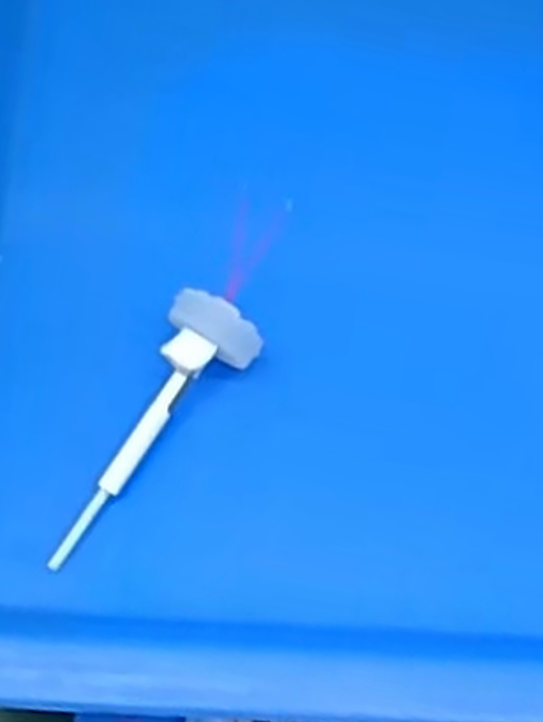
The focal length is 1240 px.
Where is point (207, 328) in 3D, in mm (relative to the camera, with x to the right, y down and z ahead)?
(-14, -7, 268)

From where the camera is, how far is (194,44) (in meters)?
0.32

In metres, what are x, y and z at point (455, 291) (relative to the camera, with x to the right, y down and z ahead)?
(0.047, -0.017, 0.320)

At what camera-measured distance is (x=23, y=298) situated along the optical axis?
292 mm

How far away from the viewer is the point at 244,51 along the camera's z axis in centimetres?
32.4

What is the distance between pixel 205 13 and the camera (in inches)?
12.72

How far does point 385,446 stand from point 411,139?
0.08 metres

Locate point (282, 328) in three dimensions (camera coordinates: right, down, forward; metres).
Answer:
(0.003, -0.008, 0.306)

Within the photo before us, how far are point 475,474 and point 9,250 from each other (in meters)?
0.12

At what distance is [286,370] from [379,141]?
2.65 inches

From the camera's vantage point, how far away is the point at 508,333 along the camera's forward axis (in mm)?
318

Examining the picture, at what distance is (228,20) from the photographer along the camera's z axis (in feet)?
1.06

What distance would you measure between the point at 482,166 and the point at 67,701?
179 millimetres

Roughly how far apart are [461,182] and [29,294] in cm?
11.4

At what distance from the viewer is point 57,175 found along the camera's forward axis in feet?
1.00

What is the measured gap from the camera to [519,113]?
33.0 centimetres

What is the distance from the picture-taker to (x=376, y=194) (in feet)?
1.06

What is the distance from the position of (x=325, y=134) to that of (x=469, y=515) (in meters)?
0.10
